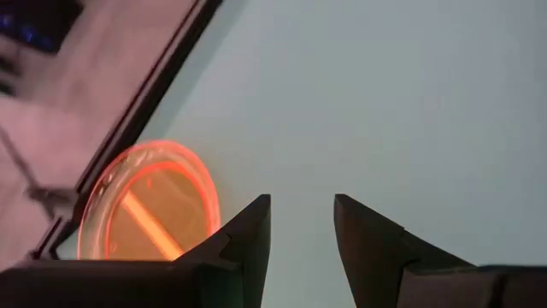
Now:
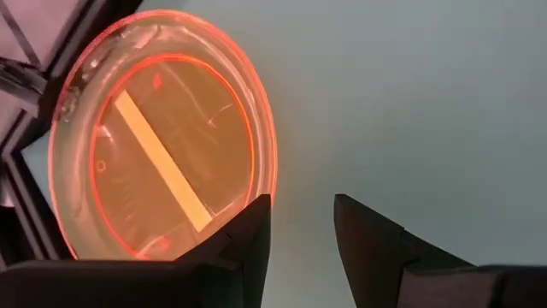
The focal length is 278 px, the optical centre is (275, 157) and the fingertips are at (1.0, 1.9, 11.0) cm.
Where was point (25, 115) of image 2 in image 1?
[61, 221]
